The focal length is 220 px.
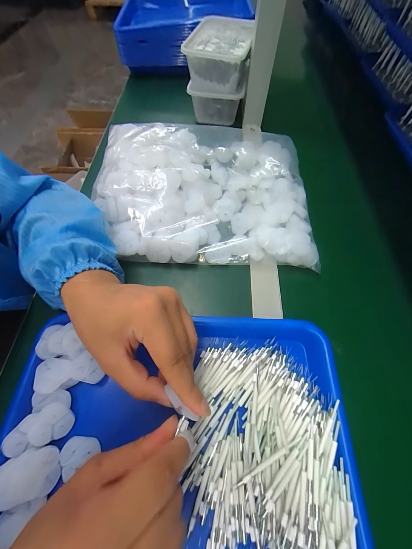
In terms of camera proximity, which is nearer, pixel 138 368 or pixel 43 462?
pixel 138 368

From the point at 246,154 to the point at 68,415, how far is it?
1.496 feet

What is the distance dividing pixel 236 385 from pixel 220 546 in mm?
125

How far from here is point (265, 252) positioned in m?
0.32

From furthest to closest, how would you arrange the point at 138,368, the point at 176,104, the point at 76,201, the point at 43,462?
the point at 176,104 → the point at 76,201 → the point at 43,462 → the point at 138,368

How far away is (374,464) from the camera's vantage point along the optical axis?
598mm

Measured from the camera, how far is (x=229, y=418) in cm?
23.1

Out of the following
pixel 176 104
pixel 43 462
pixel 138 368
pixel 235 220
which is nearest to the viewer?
pixel 138 368

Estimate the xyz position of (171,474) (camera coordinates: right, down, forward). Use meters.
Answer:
(-0.021, 0.122, 0.135)

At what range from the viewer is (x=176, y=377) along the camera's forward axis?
6.49 inches

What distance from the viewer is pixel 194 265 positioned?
32.2 cm

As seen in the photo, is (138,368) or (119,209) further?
(119,209)

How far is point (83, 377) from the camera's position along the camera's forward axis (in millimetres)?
235

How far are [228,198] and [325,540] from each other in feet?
1.26

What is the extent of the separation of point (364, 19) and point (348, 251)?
725 mm

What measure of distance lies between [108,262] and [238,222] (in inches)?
8.08

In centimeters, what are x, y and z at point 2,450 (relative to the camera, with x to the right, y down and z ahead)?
(-18.4, 16.0, 20.0)

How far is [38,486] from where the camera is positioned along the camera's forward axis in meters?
0.20

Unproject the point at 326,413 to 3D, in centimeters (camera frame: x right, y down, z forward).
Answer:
(11.9, 13.7, 21.7)

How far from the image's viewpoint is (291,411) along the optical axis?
0.22 metres

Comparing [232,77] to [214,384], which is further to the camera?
[232,77]

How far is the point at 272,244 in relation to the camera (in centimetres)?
31.5

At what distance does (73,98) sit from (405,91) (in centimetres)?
188.7
